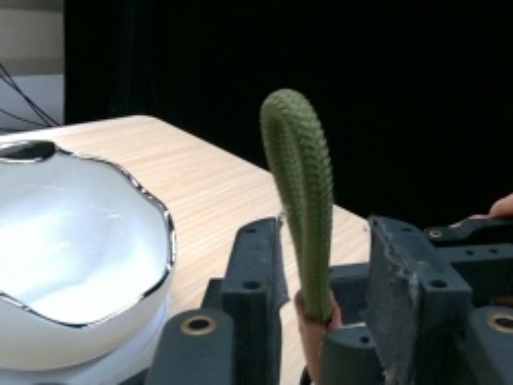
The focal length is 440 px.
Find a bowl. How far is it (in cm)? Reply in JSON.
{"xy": [37, 256], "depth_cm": 28.0}
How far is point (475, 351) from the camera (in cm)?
6.6
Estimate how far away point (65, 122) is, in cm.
136.5
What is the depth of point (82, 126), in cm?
57.2
